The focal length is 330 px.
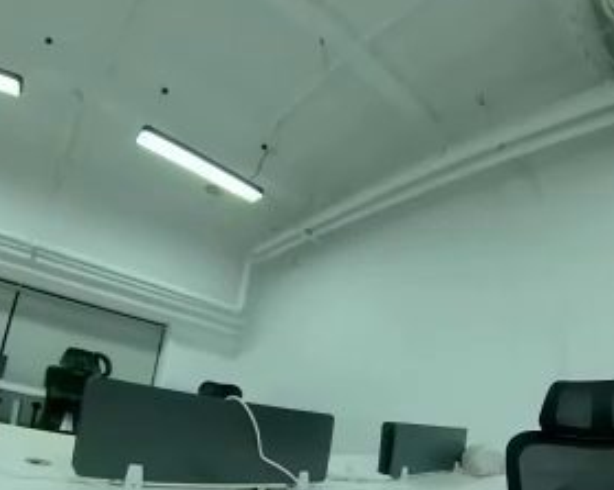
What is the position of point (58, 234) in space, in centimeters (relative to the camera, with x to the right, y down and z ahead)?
(-249.2, -23.2, 288.5)

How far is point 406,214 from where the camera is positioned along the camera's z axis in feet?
10.275

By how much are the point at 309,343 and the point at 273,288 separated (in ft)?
3.392

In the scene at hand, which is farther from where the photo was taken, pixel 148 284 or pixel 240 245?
pixel 240 245

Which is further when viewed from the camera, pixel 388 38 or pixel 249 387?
pixel 249 387

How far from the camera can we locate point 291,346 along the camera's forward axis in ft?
11.219

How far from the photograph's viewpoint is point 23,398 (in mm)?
2088

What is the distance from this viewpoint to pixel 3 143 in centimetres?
270.7

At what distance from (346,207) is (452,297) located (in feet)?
4.245

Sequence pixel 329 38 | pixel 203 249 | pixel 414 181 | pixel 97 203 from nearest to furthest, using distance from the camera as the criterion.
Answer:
1. pixel 329 38
2. pixel 414 181
3. pixel 97 203
4. pixel 203 249

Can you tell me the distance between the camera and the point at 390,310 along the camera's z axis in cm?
278.4

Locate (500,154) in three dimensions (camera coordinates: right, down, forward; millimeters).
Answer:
(1415, -706, 2384)

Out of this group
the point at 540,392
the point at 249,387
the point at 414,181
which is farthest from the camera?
the point at 249,387

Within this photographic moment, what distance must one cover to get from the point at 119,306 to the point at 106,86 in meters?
2.260

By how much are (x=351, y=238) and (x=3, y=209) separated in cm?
354.0

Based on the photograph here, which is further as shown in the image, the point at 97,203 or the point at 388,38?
the point at 97,203

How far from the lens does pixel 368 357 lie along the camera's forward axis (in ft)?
8.912

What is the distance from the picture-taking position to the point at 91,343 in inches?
121.73

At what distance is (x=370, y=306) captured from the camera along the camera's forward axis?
2.946 m

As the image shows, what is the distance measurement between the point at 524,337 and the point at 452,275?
73.0cm

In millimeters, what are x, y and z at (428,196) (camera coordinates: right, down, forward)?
(1086, -457, 3044)

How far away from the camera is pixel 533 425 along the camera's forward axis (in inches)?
64.90

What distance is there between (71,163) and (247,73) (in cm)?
218.0
